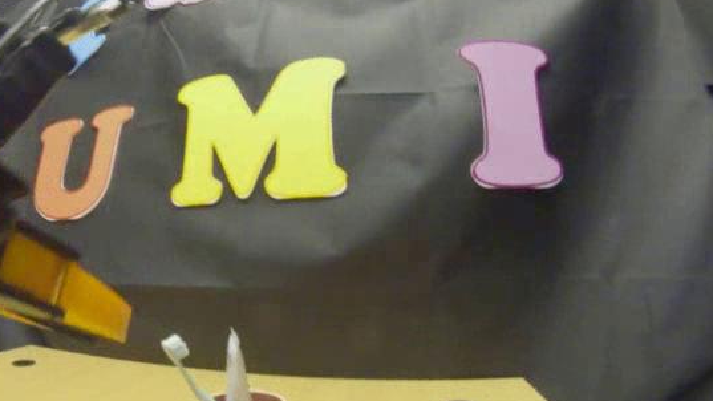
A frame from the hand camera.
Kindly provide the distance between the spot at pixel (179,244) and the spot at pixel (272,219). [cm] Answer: about 19.9cm
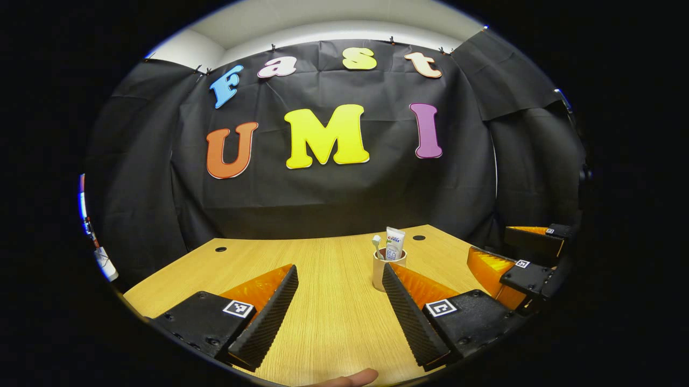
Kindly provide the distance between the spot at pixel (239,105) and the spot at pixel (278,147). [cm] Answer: about 30.3cm
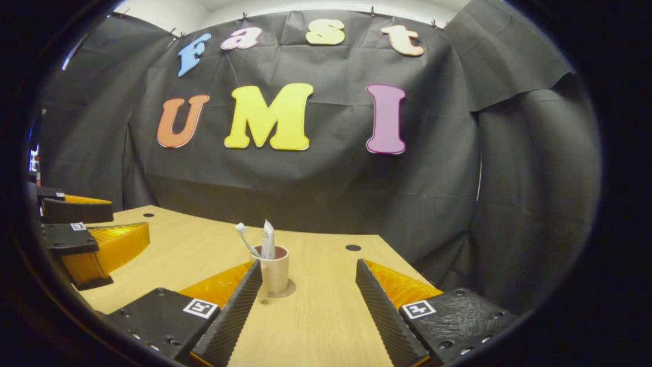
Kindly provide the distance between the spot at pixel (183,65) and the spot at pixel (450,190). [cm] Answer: about 138.8cm
